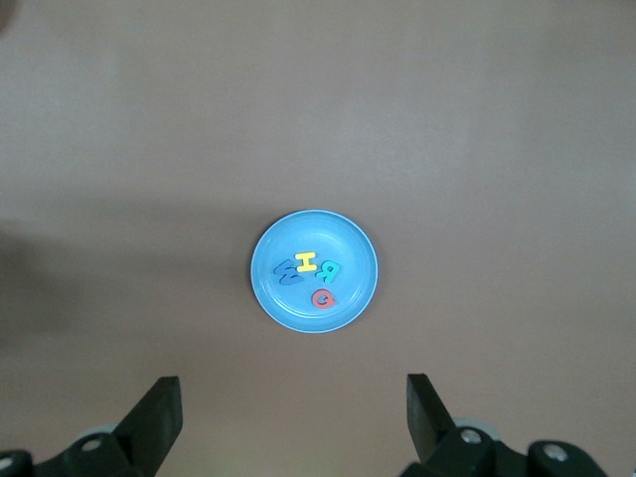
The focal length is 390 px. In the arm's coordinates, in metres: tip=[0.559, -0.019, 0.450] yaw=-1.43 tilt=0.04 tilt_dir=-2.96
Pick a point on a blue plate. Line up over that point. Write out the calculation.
Blue plate: at (314, 260)
Where the gripper would land: (309, 233)
Offset right in the image ≈ 0.006 m
Offset up in the image ≈ -0.043 m
Image right, in the arm's axes = (cos(yaw), sin(yaw)) = (cos(-1.43), sin(-1.43)) = (0.140, -0.990)
Image up, in the arm's axes = (-sin(yaw), cos(yaw)) = (0.990, 0.140)
Move = offset right × image right + offset up × image up = 0.006 × (0.140, -0.990) + (-0.043) × (0.990, 0.140) = (-0.042, -0.012) m
Target = tip + move = (0.559, -0.019) + (-0.042, -0.012) = (0.517, -0.031) m
Distance to move = √((-0.042)² + (-0.012)²) = 0.044 m
Lined up already (within 0.02 m)? 0.044 ≥ 0.02, so no
